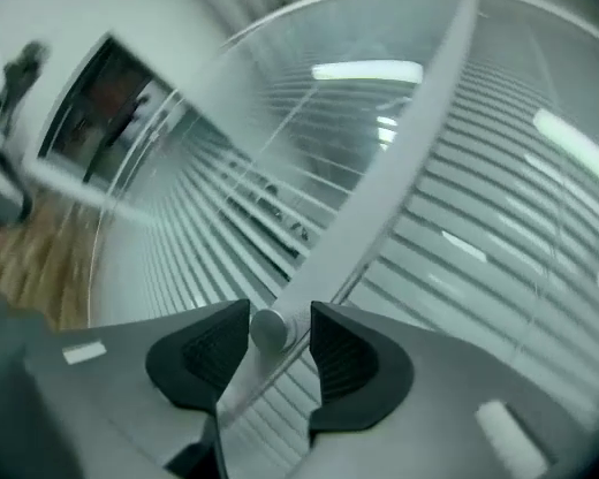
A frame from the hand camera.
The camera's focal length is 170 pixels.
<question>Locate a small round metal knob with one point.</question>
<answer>(270,327)</answer>
